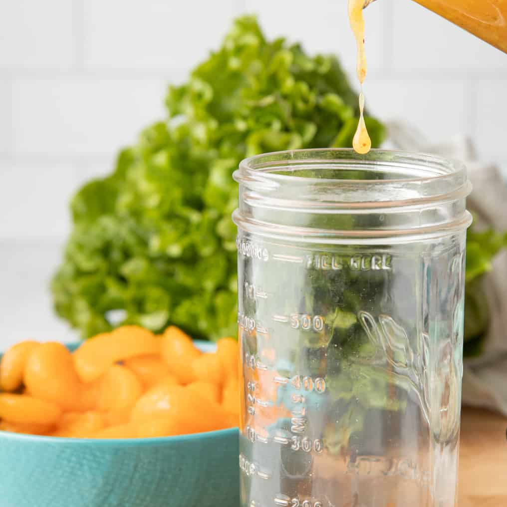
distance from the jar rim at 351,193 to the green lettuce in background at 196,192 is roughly 275 mm
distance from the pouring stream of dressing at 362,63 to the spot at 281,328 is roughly 101 mm
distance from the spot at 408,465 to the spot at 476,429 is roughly 230 mm
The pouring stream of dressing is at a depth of 601 mm.
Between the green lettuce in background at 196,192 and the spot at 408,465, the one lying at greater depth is the green lettuce in background at 196,192.
